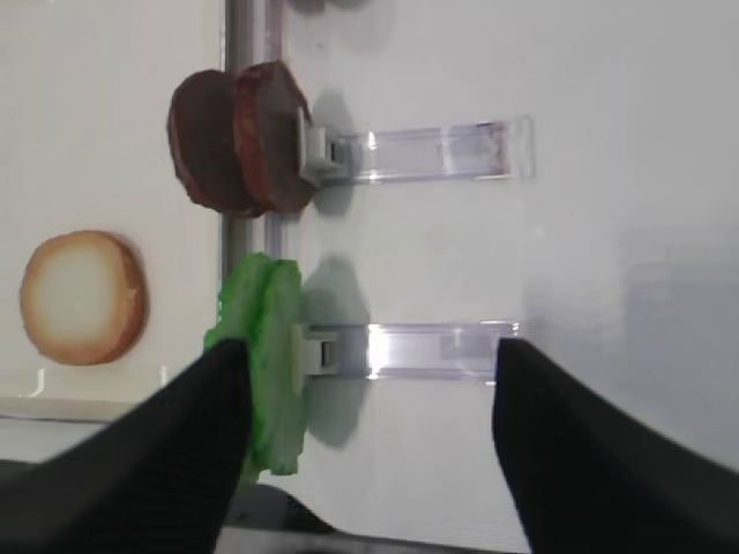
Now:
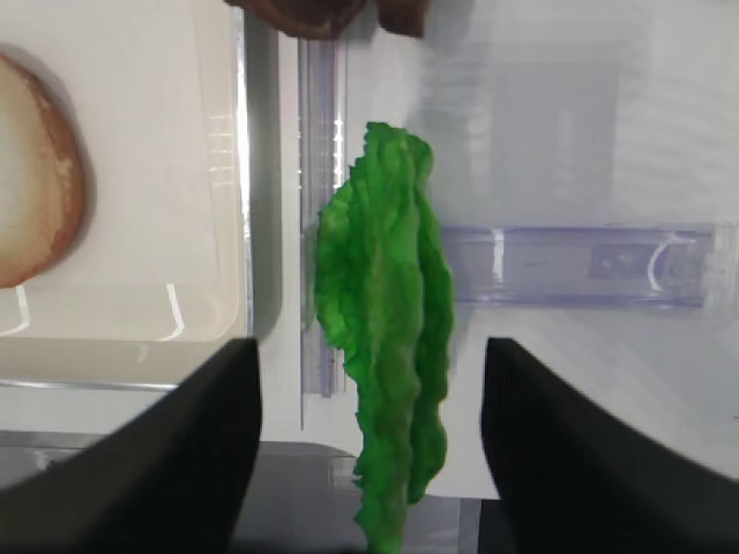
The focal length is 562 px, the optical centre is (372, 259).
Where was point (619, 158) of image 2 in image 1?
[448, 279]
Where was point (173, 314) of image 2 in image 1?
hidden
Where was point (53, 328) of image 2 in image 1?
[116, 396]
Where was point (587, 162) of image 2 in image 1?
[428, 282]
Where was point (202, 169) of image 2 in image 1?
[206, 294]
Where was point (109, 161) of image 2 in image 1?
[158, 292]
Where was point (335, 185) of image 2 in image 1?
hidden
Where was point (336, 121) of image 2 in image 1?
hidden
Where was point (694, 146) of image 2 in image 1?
[495, 270]
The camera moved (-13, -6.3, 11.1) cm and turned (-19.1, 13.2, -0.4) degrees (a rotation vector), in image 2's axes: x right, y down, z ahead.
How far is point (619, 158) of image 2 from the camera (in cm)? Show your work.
Same point in image 1: (448, 279)
Lens distortion: small
With the camera's turn undone = (448, 279) rotated by (19.1, -13.2, 0.4) degrees = (318, 86)
Shift in x = 318 - 619 = -301 px
Pixels from centre = 318 - 372 = -54 px
Depth = (focal length · move right - pixels from centre · move ahead) / shift = (562 · (-13) - (-54) · 11.1) / (-301) = (-7306 - (-599.4)) / (-301) = -6706.6 / (-301) = 22.3 cm
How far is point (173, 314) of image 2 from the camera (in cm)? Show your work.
Same point in image 1: hidden, so can't triangulate
Depth ≈ 24.2 cm
